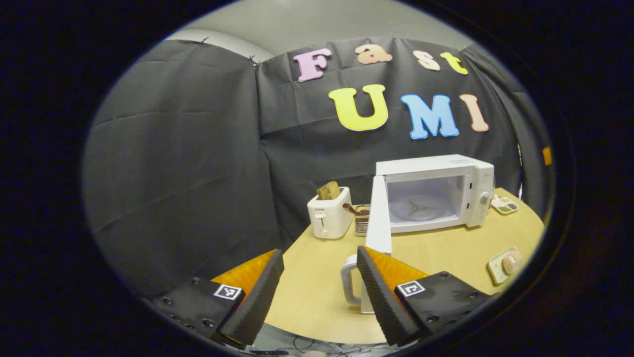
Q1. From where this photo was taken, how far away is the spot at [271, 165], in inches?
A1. 38.0

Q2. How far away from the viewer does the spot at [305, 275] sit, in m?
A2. 0.398

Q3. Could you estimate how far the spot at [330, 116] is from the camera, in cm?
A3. 85.0

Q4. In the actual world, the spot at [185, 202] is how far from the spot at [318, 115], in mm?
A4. 880

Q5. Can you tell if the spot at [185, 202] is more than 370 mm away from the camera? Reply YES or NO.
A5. YES.

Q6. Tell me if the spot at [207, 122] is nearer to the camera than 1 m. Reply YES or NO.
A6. YES.

